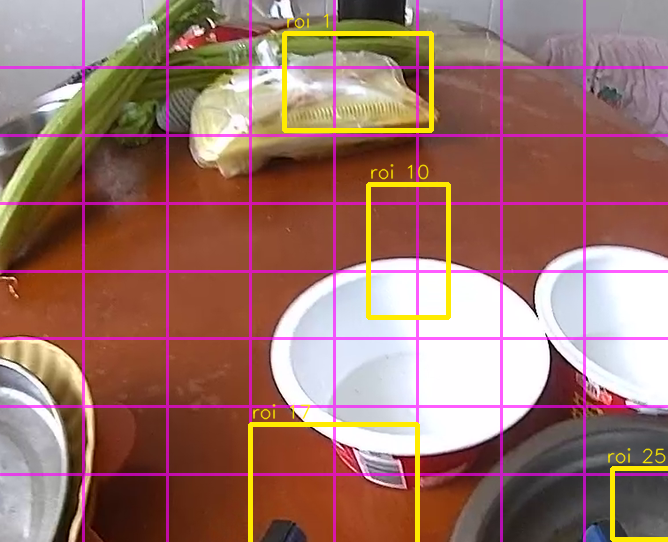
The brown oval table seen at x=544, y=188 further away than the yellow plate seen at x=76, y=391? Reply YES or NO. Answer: YES
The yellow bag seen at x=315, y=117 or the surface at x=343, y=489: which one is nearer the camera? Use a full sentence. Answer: Of the yellow bag seen at x=315, y=117 and the surface at x=343, y=489, the shallower in depth is the surface at x=343, y=489.
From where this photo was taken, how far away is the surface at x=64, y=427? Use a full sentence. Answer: From where the picture was taken, the surface at x=64, y=427 is about 20.2 cm away.
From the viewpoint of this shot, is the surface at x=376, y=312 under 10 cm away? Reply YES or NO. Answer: NO
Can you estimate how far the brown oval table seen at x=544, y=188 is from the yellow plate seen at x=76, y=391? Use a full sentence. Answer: The distance from the yellow plate seen at x=76, y=391 to the brown oval table seen at x=544, y=188 is 37.3 cm.
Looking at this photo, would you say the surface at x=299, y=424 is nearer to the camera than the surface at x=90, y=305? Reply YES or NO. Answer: YES
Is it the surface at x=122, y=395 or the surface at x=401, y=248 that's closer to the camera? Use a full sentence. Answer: In the comparison between the surface at x=122, y=395 and the surface at x=401, y=248, the closer to the camera is the surface at x=122, y=395.
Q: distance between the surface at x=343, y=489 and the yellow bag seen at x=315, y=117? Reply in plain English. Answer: Straight-line distance, the surface at x=343, y=489 to the yellow bag seen at x=315, y=117: 32.7 cm.
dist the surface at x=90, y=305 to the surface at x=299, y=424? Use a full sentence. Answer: Taking depth into account, the surface at x=90, y=305 and the surface at x=299, y=424 are 18.7 cm apart.
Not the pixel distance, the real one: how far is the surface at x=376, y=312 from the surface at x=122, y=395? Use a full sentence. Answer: A straight line from the surface at x=376, y=312 to the surface at x=122, y=395 would be 14.5 cm long.
